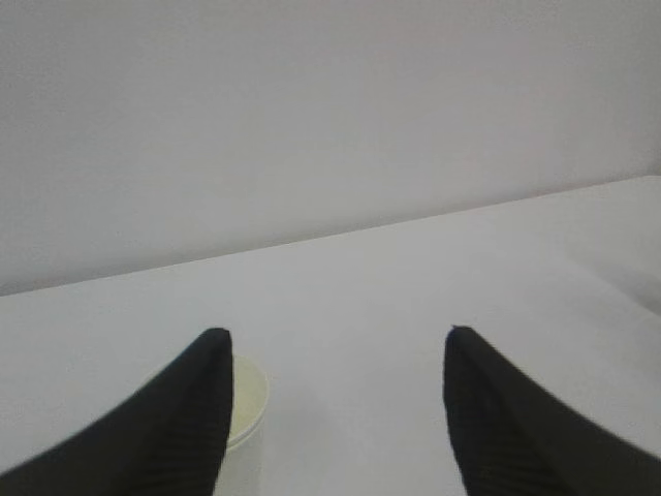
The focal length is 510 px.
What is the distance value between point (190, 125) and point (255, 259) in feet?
0.52

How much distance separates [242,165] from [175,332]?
0.20 metres

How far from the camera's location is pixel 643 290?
50.5cm

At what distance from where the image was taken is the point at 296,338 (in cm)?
43.3

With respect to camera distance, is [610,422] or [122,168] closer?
[610,422]

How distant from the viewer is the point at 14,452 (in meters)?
0.33

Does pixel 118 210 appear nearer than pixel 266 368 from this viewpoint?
No

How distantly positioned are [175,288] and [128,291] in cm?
4.4

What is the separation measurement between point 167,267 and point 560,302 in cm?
39.8

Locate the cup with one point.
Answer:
(245, 412)

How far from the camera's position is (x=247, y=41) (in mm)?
491

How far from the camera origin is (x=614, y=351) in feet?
1.38

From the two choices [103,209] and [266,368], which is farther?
[103,209]

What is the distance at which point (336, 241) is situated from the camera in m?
0.60

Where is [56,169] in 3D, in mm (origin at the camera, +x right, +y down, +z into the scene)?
(-257, -57, 481)

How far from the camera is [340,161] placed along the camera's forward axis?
0.60 m

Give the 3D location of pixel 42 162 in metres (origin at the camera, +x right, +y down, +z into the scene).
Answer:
(-0.265, -0.063, 0.473)

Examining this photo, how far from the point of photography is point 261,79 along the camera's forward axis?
514 millimetres
